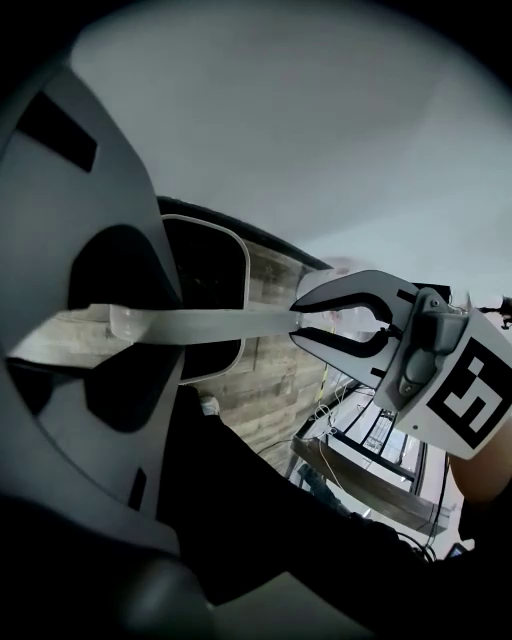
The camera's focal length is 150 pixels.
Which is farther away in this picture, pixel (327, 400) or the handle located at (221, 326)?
Pixel (327, 400)
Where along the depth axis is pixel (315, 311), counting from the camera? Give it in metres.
0.139 metres
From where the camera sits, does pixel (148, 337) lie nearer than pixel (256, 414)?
Yes
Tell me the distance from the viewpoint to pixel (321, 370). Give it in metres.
1.067 metres
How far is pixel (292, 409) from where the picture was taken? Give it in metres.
0.948 metres
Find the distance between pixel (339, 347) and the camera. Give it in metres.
0.124 metres
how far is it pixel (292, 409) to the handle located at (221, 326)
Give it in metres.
1.074 metres
